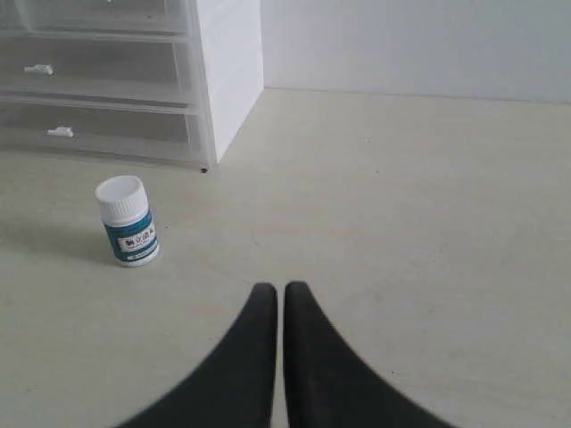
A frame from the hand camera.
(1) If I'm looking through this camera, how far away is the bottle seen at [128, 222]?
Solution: It's about 13.7 inches away.
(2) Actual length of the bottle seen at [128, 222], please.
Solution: 3.0 inches.
